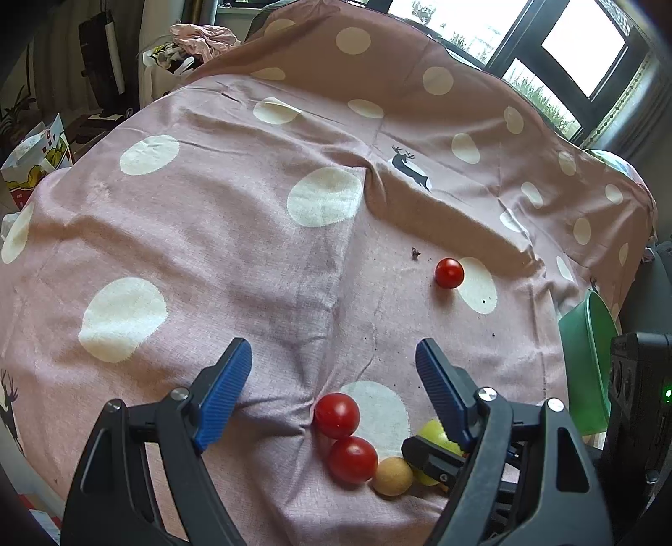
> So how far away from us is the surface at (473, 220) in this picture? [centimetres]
25.5 cm.
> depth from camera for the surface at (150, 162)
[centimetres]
18.7 cm.
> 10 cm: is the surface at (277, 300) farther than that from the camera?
Yes.
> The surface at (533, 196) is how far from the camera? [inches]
16.3 in.
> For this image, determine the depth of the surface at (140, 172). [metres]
0.178 m.
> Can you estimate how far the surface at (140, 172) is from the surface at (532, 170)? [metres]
0.687 m.
